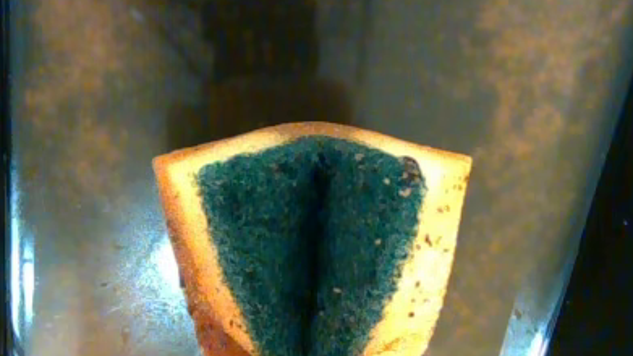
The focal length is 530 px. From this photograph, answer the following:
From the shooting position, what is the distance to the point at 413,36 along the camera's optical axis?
14.8 centimetres

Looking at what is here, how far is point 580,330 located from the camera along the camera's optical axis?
6.52 inches

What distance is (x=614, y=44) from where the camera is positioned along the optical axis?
154 millimetres

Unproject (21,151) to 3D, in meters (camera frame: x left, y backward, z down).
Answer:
(0.082, -0.144, -0.007)

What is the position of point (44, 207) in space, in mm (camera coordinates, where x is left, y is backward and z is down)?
(79, -149, 9)

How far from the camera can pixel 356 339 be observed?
0.077 m

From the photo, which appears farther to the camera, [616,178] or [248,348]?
[616,178]

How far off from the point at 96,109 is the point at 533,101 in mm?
125

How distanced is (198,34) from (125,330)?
0.307ft

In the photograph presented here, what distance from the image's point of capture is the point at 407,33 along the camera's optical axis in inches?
5.80

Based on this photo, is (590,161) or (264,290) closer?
(264,290)

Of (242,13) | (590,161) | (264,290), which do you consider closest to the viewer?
(264,290)

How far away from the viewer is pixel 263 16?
14.2 cm

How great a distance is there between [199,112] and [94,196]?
40 mm

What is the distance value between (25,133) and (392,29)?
0.105 m

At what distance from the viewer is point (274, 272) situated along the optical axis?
7.8cm

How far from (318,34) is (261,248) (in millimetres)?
84

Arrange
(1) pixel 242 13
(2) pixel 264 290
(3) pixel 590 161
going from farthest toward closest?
(3) pixel 590 161, (1) pixel 242 13, (2) pixel 264 290

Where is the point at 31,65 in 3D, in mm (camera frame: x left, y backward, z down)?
(76, -139, -30)

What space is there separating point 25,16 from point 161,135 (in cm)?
4.5

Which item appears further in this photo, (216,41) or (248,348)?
(216,41)

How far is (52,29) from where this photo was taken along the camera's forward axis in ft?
0.449

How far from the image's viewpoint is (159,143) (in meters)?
0.148
